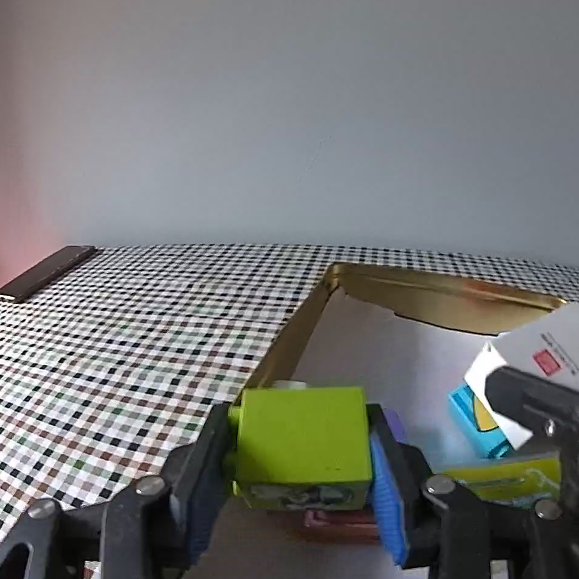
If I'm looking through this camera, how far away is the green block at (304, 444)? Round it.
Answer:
10 cm
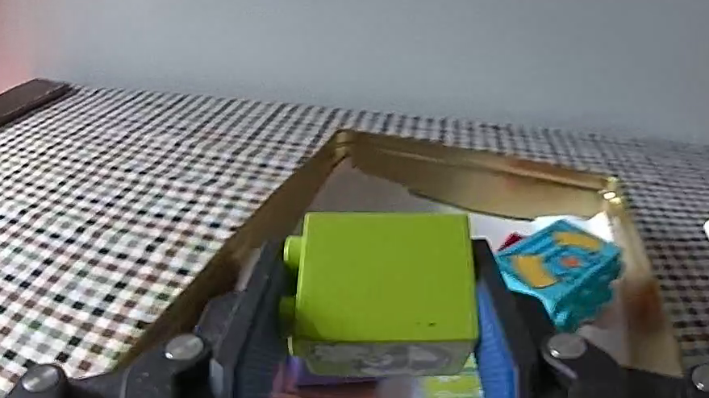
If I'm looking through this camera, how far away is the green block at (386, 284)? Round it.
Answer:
10 cm
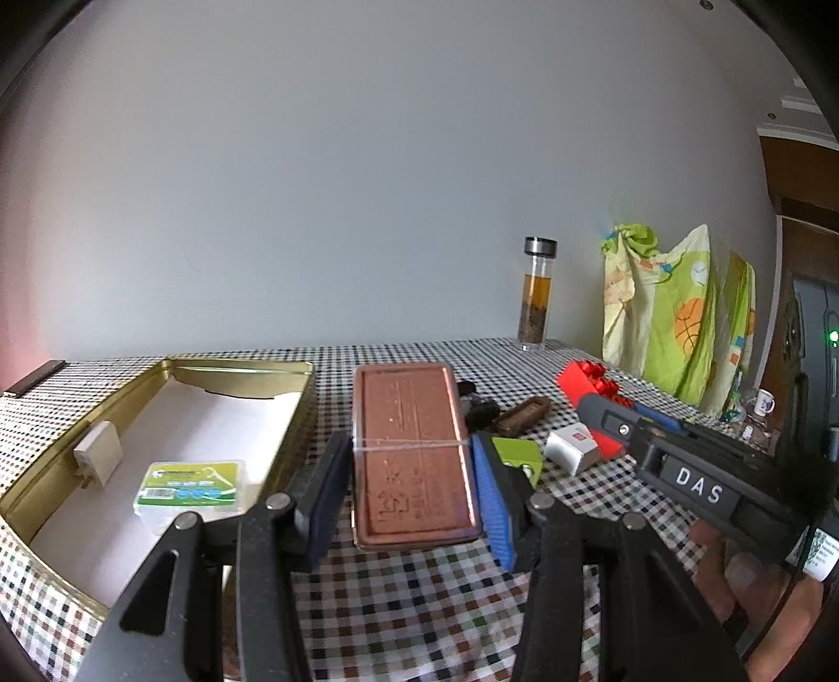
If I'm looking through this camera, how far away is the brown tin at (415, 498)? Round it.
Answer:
10 cm
